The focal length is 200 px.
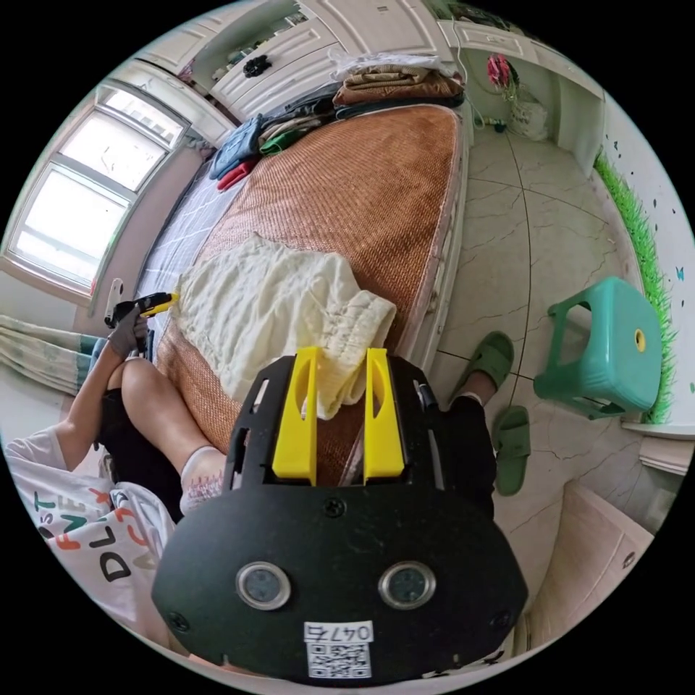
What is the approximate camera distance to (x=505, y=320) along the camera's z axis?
554 millimetres

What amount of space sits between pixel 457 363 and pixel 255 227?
26.36 inches

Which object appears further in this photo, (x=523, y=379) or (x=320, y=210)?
(x=523, y=379)

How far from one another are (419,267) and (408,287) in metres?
0.029

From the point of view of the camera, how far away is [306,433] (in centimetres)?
7.0

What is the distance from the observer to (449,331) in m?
0.627

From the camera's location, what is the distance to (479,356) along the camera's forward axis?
528mm

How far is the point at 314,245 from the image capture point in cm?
25.7

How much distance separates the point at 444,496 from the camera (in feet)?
0.150

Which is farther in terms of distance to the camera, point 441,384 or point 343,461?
point 441,384

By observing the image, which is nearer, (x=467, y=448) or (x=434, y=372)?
(x=467, y=448)

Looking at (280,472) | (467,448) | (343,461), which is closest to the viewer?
(280,472)

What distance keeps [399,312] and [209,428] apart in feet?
1.065

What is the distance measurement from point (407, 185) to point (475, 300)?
1.708 ft

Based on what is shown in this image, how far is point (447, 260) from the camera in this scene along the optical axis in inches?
8.64

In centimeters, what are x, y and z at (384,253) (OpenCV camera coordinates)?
(3.9, -11.0, 21.1)

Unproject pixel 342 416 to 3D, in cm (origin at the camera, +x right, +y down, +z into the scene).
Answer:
(-0.6, 6.1, 18.5)

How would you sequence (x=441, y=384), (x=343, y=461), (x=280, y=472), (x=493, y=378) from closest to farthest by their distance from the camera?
(x=280, y=472) < (x=343, y=461) < (x=493, y=378) < (x=441, y=384)

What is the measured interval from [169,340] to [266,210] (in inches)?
16.35

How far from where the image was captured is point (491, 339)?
52.6 centimetres

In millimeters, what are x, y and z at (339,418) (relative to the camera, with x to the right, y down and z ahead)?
(-9, 63, 186)

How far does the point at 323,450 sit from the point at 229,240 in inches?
19.45

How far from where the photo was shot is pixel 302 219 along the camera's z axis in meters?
0.286
